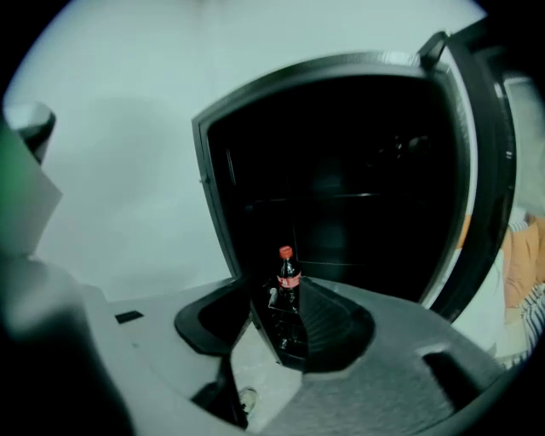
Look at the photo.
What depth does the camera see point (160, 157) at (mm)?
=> around 352 mm
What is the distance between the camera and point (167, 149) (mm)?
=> around 370 mm
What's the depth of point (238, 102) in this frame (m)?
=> around 0.140 m
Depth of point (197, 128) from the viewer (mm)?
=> around 172 mm
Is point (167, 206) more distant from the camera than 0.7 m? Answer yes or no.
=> no
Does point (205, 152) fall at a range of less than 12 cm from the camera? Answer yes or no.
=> no
